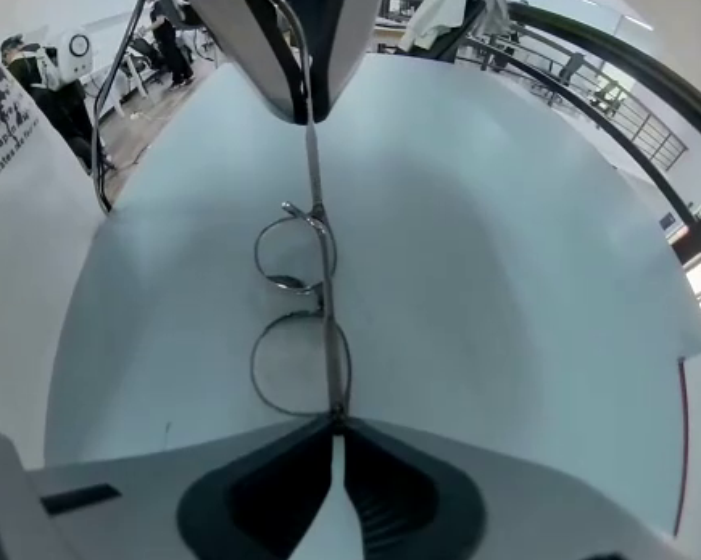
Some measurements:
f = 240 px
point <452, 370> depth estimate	136 mm
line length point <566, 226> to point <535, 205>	41 mm
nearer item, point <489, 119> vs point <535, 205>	Point <535, 205>
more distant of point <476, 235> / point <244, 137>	Point <244, 137>
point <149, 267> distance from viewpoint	164 mm
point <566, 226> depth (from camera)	214 mm
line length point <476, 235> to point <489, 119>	286 mm
